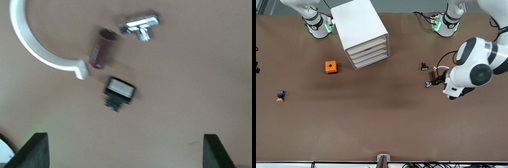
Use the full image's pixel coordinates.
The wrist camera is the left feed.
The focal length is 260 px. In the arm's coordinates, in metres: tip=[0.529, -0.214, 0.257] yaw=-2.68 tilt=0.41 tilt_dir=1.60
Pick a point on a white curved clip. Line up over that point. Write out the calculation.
White curved clip: at (23, 27)
Spot straight below the gripper: (165, 14)
Offset right in the image: about -0.238 m
Offset up in the image: about -0.029 m
Image right, in the arm's axes = (cos(yaw), sin(yaw)) = (cos(-2.68), sin(-2.68)) = (-0.895, -0.445)
Image up, in the arm's axes = (-sin(yaw), cos(yaw)) = (0.445, -0.895)
Move = offset right * image right + offset up * image up = -0.238 * (-0.895, -0.445) + (-0.029) * (0.445, -0.895) = (0.200, 0.132) m
Target = tip + move = (0.529, -0.214) + (0.200, 0.132) = (0.729, -0.082) m
Distance to move = sqrt(0.200^2 + 0.132^2) = 0.240 m
Already lined up (within 0.02 m)? 0.240 >= 0.02, so no
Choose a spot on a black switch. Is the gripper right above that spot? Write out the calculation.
Black switch: at (118, 92)
Spot straight below the gripper: (165, 14)
Offset right in the image: about -0.074 m
Offset up in the image: about -0.133 m
Image right, in the arm's axes = (cos(yaw), sin(yaw)) = (cos(-2.68), sin(-2.68)) = (-0.895, -0.445)
Image up, in the arm's axes = (-sin(yaw), cos(yaw)) = (0.445, -0.895)
Move = offset right * image right + offset up * image up = -0.074 * (-0.895, -0.445) + (-0.133) * (0.445, -0.895) = (0.007, 0.152) m
Target = tip + move = (0.529, -0.214) + (0.007, 0.152) = (0.536, -0.062) m
Distance to move = sqrt(0.007^2 + 0.152^2) = 0.152 m
Lined up (within 0.02 m)? 0.152 >= 0.02, so no
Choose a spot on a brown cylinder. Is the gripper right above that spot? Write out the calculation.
Brown cylinder: at (102, 48)
Spot straight below the gripper: (165, 14)
Offset right in the image: about -0.095 m
Offset up in the image: about -0.051 m
Image right, in the arm's axes = (cos(yaw), sin(yaw)) = (cos(-2.68), sin(-2.68)) = (-0.895, -0.445)
Image up, in the arm's axes = (-sin(yaw), cos(yaw)) = (0.445, -0.895)
Move = offset right * image right + offset up * image up = -0.095 * (-0.895, -0.445) + (-0.051) * (0.445, -0.895) = (0.062, 0.088) m
Target = tip + move = (0.529, -0.214) + (0.062, 0.088) = (0.591, -0.126) m
Distance to move = sqrt(0.062^2 + 0.088^2) = 0.108 m
Lined up (within 0.02 m)? 0.108 >= 0.02, so no
